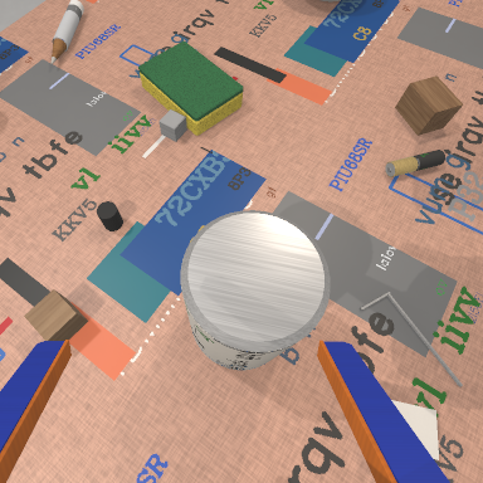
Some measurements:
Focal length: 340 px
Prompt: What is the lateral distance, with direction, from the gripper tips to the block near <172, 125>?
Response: left: 2.5 cm

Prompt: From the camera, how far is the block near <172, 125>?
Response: 32.7 cm

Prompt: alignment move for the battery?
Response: right: 19.7 cm; up: 1.2 cm

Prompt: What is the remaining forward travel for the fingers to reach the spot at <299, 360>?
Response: 12.6 cm

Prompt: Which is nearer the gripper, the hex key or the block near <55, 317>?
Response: the block

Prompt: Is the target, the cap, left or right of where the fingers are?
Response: left

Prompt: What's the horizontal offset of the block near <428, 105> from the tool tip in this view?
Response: right: 21.4 cm

